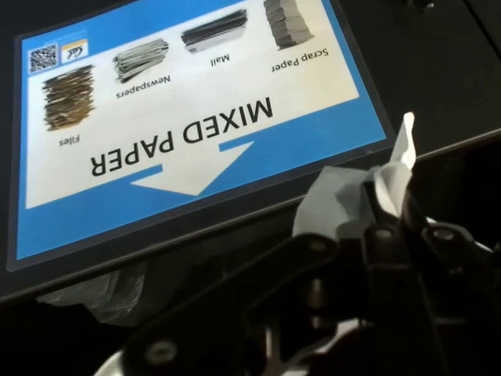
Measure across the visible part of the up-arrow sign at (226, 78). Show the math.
Actual size ≈ 28.3 cm
Endpoints: (18, 147), (346, 39)
Size in pixels = √((346 − 18)² + (147 − 39)²) = 345 px
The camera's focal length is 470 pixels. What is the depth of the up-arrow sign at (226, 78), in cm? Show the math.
Distance = focal length × actual size ÷ size in pixels = 470 × 28.3 ÷ 345 = 38.6 cm
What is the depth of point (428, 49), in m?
0.354
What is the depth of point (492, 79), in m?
0.334
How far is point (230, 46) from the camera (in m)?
0.390
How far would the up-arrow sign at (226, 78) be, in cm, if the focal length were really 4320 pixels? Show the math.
Distance = focal length × actual size ÷ size in pixels = 4320 × 28.3 ÷ 345 = 354.4 cm
